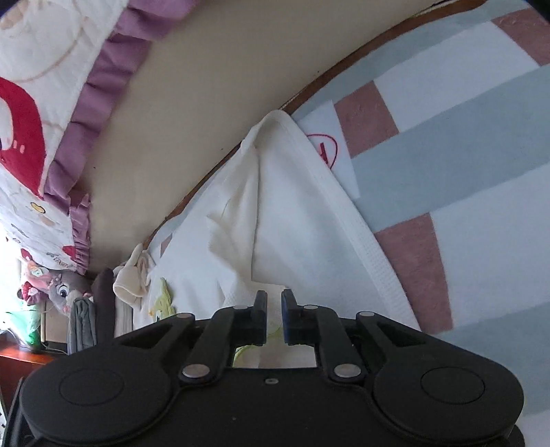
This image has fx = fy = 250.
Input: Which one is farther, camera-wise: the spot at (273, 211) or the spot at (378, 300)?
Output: the spot at (273, 211)
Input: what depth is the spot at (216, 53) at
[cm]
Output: 17.6 centimetres
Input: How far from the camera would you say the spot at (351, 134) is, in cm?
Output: 18.9 centimetres
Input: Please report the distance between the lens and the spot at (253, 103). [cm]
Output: 23.8 centimetres
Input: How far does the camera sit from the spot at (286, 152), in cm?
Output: 23.5 centimetres
